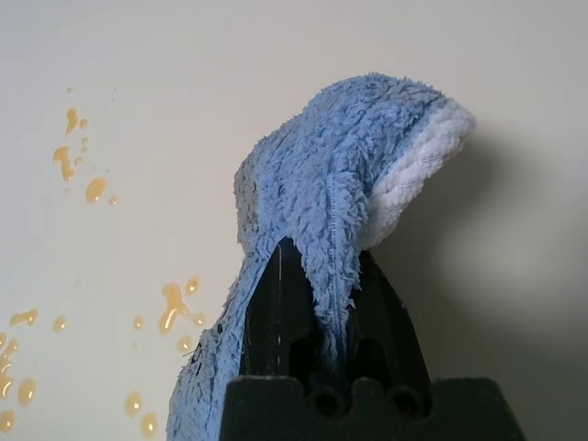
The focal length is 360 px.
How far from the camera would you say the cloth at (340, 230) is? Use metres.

0.090 m

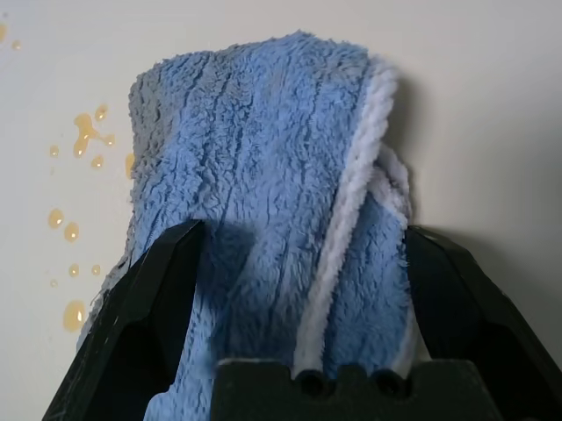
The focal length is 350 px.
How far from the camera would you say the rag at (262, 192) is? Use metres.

0.117 m

